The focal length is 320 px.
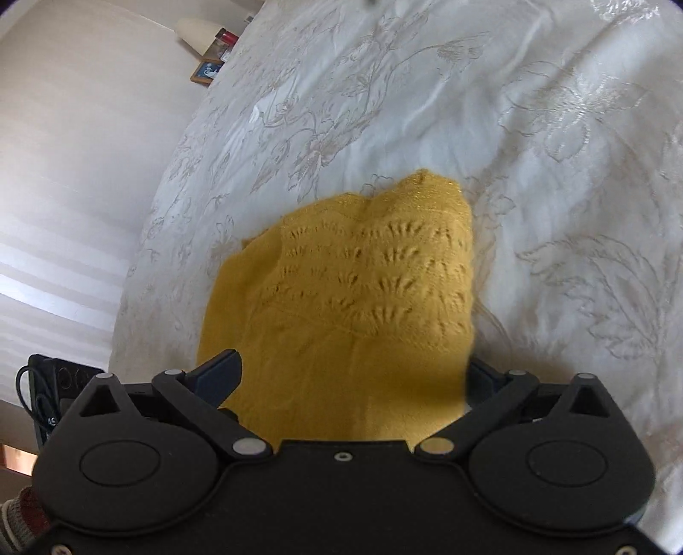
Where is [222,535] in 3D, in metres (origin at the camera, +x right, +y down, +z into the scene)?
(-0.019, 0.038, 0.034)

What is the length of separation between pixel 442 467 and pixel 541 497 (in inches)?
0.80

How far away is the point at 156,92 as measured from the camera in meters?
1.13

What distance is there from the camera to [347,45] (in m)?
0.28

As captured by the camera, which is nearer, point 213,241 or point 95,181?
point 213,241

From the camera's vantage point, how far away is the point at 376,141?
18.7cm

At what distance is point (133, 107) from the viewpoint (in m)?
1.05

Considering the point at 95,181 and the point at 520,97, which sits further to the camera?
the point at 95,181

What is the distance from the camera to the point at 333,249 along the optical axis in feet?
0.50

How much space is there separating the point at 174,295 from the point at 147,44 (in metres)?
1.55

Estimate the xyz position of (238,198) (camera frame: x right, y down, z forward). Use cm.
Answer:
(-11.8, -9.2, 32.7)

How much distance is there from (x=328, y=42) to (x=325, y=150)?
22.8 centimetres

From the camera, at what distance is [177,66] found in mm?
1172

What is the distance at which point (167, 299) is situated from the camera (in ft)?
1.43

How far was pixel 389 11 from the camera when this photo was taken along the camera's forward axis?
24.1cm

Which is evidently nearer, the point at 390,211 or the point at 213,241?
the point at 390,211

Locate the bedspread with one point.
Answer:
[554,171]

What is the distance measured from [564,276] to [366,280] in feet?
0.26
